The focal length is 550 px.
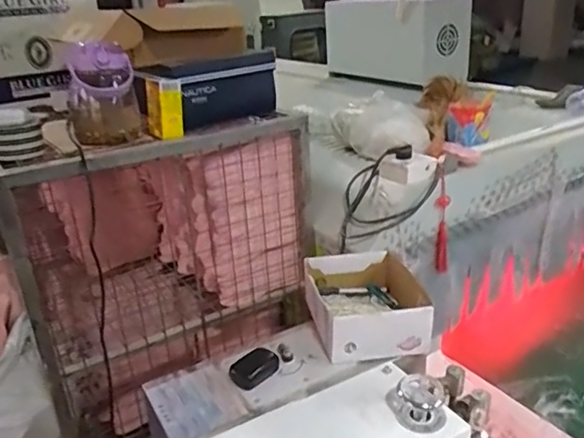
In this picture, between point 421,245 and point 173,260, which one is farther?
point 173,260

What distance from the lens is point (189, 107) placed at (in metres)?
1.071

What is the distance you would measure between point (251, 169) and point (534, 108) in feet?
3.644

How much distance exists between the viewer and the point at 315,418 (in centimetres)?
75.9

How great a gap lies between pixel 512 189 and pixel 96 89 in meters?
0.949

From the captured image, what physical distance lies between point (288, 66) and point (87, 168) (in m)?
1.578

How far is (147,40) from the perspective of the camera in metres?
1.016

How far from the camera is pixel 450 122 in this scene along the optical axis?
4.224 ft

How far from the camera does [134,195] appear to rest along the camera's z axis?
1.285 meters

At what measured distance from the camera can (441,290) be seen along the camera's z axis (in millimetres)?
1264

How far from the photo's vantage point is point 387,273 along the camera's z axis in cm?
110.3

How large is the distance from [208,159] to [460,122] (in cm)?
60.7

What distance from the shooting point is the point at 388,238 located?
113.4 cm

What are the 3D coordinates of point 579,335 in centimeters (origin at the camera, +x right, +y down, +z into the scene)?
(74.6, 30.3, 141.9)

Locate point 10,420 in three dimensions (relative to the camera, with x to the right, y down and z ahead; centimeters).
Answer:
(-52.8, 37.7, 102.5)

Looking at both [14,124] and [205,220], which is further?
[205,220]

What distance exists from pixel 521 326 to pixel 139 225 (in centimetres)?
126.6

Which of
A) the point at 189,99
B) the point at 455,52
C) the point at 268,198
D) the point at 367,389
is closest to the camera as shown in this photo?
the point at 367,389

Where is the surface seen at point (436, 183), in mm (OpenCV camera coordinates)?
(302, -75, 1144)

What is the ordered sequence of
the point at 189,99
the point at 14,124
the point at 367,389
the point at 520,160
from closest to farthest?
1. the point at 367,389
2. the point at 14,124
3. the point at 189,99
4. the point at 520,160

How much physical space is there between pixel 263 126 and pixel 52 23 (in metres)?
0.527

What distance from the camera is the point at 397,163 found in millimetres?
1144
